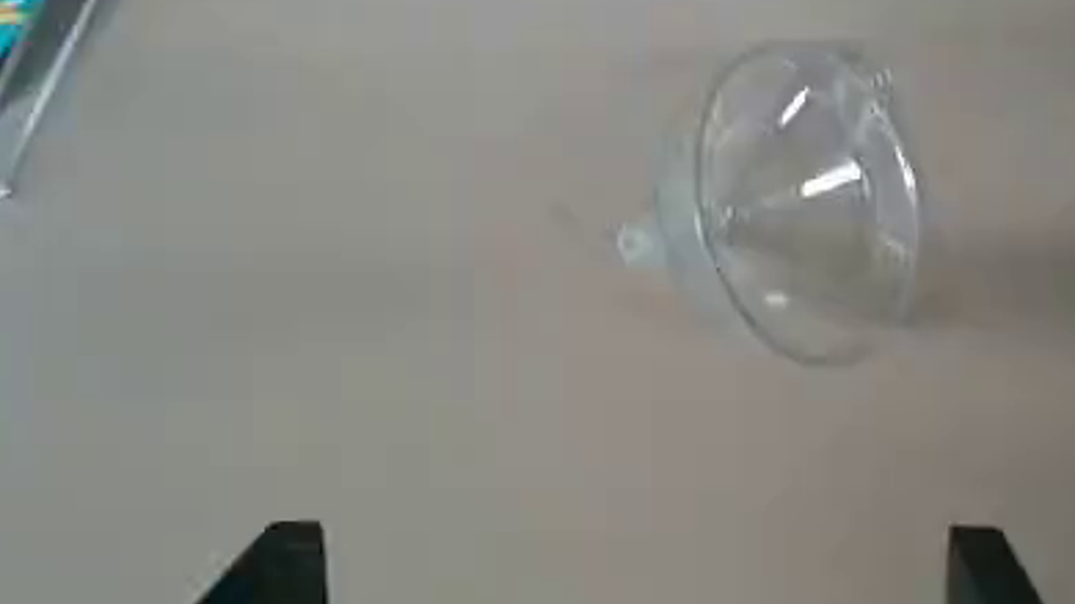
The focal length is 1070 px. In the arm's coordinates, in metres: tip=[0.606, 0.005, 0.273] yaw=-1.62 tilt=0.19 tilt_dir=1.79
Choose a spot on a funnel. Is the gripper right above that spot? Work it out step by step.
Funnel: pixel (784, 222)
Spot straight below the gripper: (819, 203)
Offset right in the image ≈ -0.014 m
Offset up in the image ≈ -0.008 m
Image right, in the arm's axes = (cos(yaw), sin(yaw)) = (cos(-1.62), sin(-1.62)) = (-0.049, -0.999)
Image up, in the arm's axes = (-sin(yaw), cos(yaw)) = (0.999, -0.049)
Move = offset right × image right + offset up × image up = -0.014 × (-0.049, -0.999) + (-0.008) × (0.999, -0.049) = (-0.007, 0.014) m
New position = tip + move = (0.606, 0.005) + (-0.007, 0.014) = (0.599, 0.019) m
Distance to move = √((-0.007)² + 0.014²) = 0.016 m
Lined up (within 0.02 m)? 0.016 < 0.02, so yes
